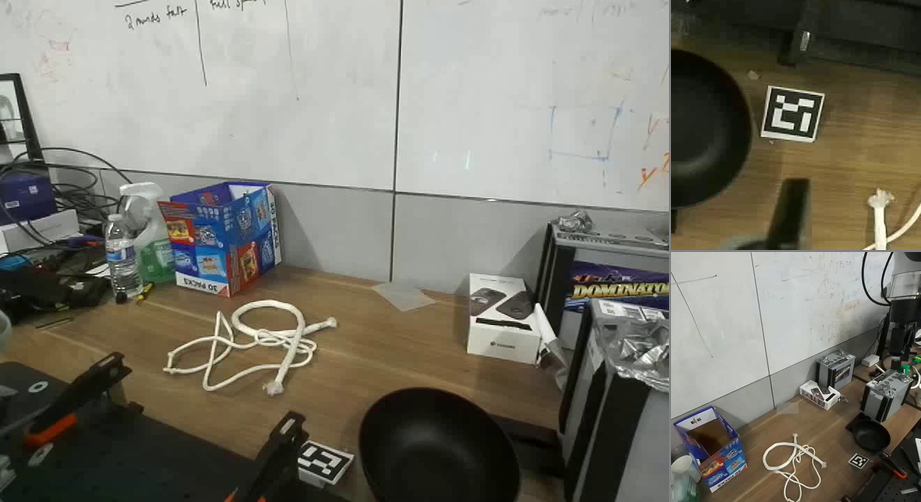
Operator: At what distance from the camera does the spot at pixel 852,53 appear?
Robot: 63.2cm.
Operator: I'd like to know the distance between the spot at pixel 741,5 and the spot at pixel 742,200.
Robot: 25.0cm.
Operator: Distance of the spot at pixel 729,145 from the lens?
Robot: 66.4cm.
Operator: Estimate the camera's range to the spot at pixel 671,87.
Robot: 66.3cm.
